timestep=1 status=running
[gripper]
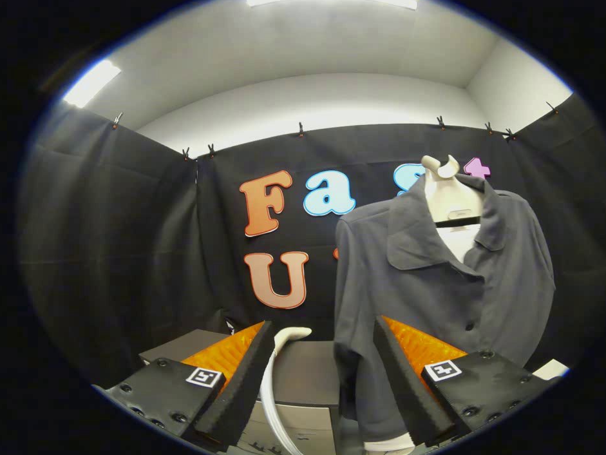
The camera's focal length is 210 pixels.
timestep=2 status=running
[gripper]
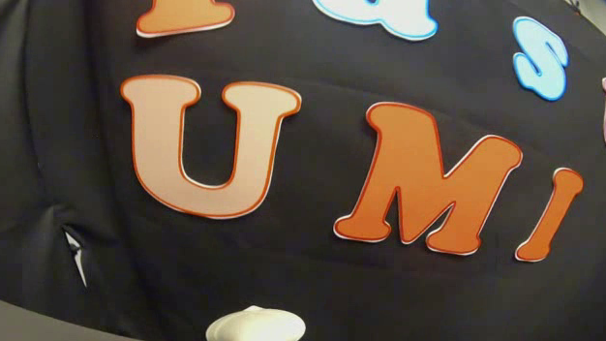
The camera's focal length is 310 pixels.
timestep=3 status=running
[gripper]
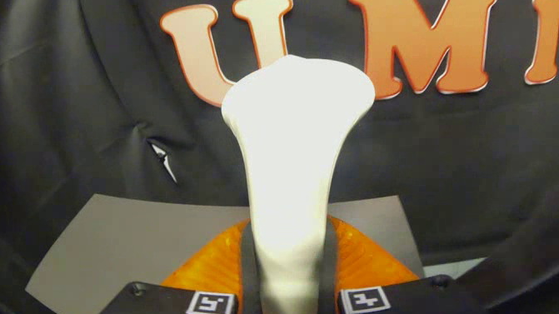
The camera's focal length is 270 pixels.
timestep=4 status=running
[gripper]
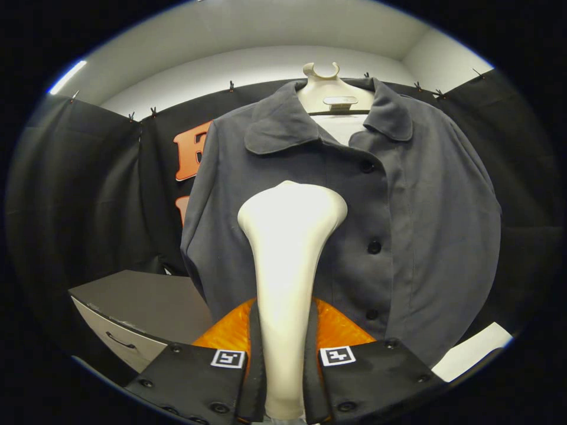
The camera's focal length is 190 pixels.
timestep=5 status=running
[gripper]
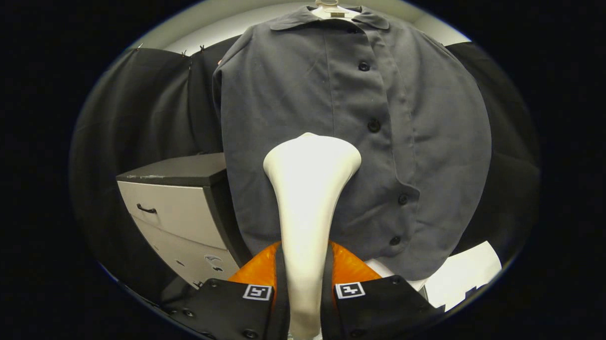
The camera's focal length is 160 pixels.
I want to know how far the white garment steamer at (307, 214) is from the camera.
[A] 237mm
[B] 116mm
[B] 116mm
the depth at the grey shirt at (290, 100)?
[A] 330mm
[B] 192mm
[B] 192mm
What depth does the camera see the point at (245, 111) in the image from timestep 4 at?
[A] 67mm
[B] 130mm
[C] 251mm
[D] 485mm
[C] 251mm
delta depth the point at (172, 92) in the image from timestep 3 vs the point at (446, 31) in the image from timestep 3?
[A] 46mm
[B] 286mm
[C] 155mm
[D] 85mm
[B] 286mm
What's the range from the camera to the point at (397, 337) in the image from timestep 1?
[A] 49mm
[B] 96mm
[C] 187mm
[B] 96mm
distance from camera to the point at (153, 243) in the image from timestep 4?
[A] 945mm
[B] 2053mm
[A] 945mm
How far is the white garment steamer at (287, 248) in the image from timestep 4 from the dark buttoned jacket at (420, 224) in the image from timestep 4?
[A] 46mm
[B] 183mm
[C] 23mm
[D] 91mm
[B] 183mm
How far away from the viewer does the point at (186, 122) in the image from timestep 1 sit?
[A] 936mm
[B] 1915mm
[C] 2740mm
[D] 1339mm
[D] 1339mm
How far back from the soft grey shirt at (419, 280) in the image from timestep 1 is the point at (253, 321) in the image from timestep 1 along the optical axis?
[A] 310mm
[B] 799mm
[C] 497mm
[B] 799mm
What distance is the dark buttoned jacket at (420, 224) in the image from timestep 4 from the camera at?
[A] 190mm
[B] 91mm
[A] 190mm
